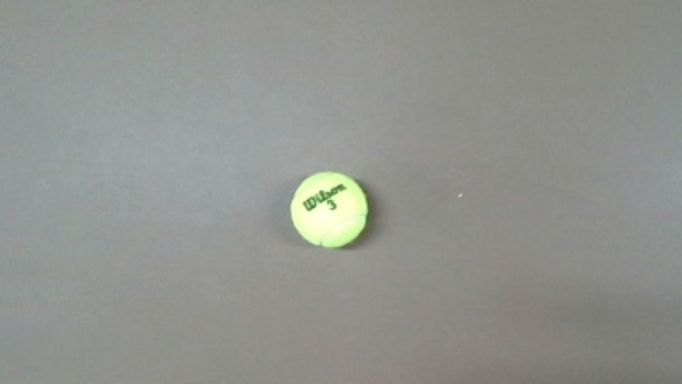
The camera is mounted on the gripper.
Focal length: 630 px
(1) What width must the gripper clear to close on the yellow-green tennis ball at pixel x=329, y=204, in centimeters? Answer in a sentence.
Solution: The breadth of the yellow-green tennis ball at pixel x=329, y=204 is about 6.8 cm.
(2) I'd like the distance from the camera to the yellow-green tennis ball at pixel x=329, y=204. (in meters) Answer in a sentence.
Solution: From where the picture was taken, the yellow-green tennis ball at pixel x=329, y=204 is about 0.547 m away.
